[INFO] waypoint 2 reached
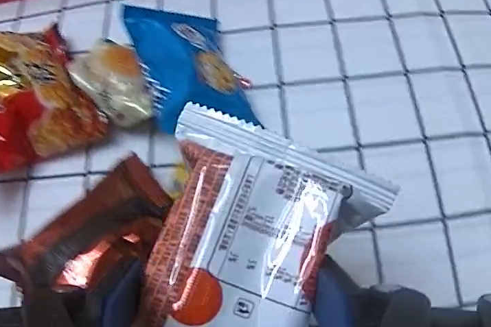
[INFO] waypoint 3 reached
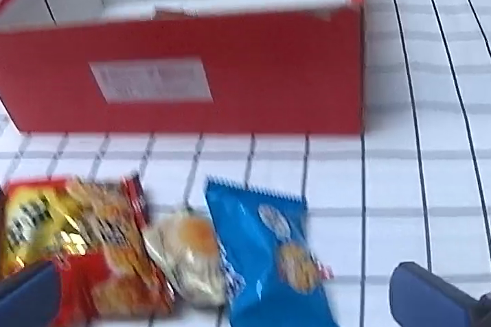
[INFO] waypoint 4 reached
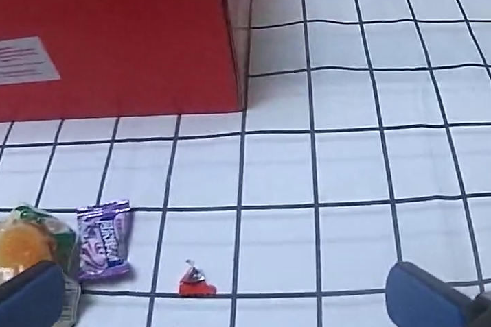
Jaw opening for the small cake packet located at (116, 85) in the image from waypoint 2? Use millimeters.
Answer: 33
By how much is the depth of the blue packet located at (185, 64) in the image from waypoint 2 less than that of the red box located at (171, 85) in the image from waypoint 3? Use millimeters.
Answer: 81
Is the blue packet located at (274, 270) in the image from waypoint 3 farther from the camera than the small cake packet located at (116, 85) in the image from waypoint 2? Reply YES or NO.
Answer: NO.
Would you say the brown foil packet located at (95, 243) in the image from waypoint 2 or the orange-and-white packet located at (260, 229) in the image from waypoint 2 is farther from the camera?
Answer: brown foil packet
